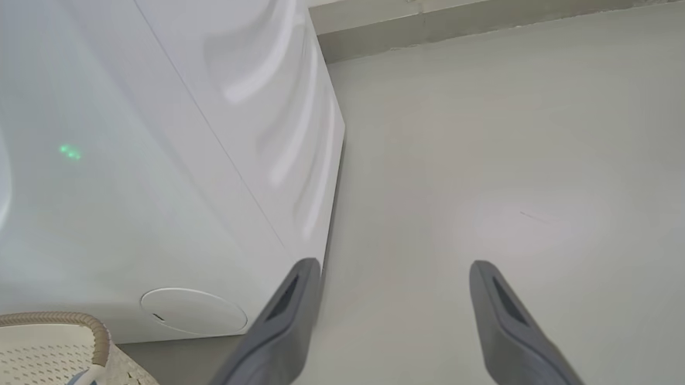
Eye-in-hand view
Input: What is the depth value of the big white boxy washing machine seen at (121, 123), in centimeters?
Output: 19.7
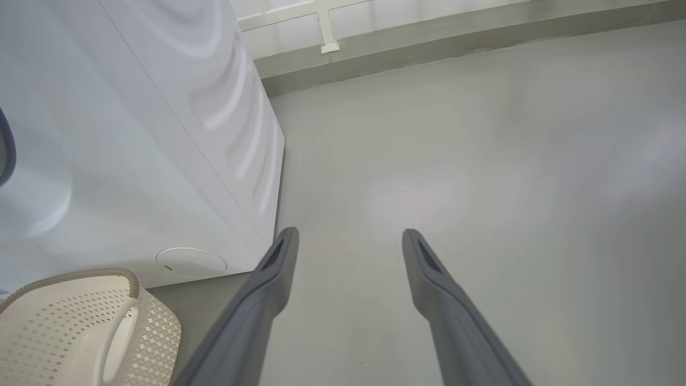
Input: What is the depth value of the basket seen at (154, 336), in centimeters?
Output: 30.2
